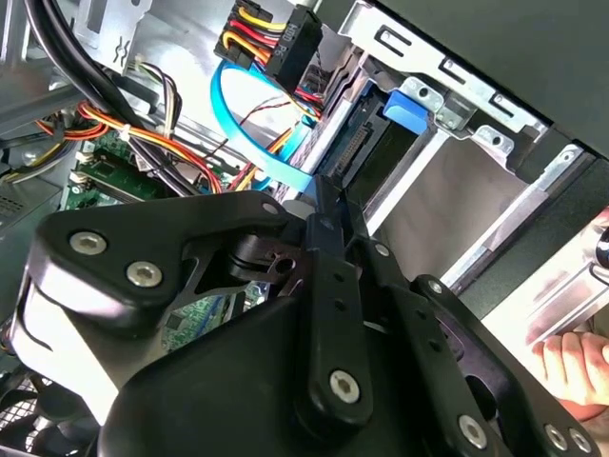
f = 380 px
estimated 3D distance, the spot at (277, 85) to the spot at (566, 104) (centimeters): 9.6
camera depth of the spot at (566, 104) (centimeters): 12.4
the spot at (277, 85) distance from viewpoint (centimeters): 12.3
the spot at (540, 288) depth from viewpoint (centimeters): 37.9
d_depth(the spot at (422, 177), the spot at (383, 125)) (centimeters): 13.8
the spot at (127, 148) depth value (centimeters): 30.3
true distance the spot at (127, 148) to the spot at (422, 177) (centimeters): 23.6
